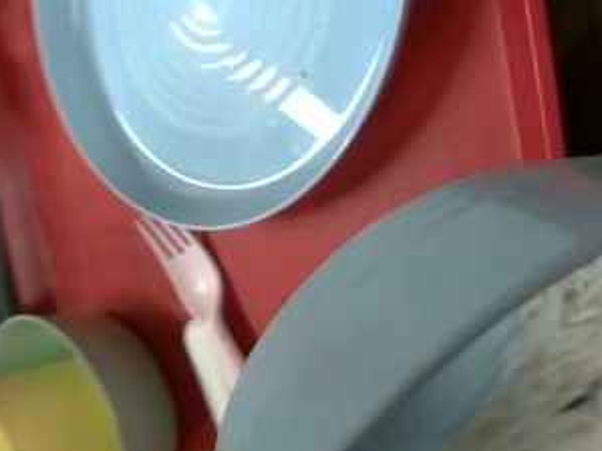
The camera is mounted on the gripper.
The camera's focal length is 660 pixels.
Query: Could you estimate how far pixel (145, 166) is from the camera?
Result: 28.6 cm.
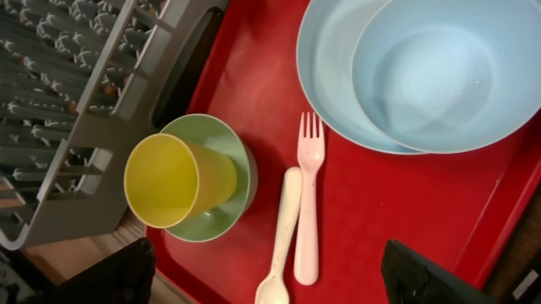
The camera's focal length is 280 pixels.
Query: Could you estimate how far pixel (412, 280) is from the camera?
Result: 7.5 cm.
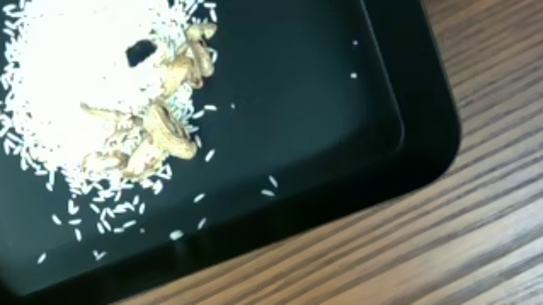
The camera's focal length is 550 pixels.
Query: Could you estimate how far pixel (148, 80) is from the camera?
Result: 27.0 cm.
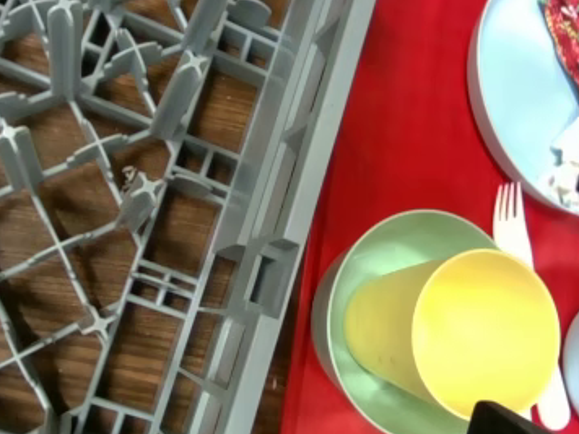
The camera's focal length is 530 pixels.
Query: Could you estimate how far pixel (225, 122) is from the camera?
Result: 30.2 cm.
